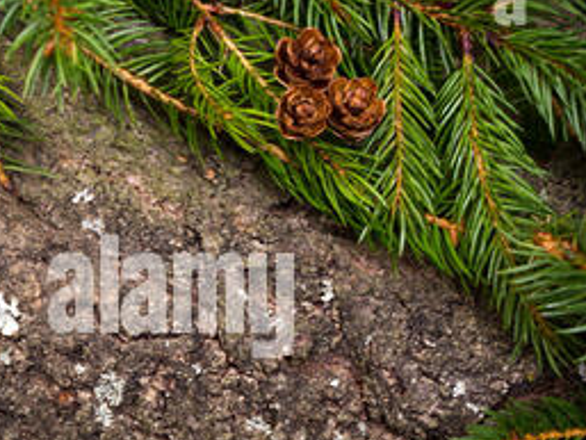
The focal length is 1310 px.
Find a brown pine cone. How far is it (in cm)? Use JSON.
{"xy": [306, 60], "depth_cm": 40.0}
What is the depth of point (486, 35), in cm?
41.1
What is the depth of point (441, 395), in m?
0.417
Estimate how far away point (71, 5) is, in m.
0.349
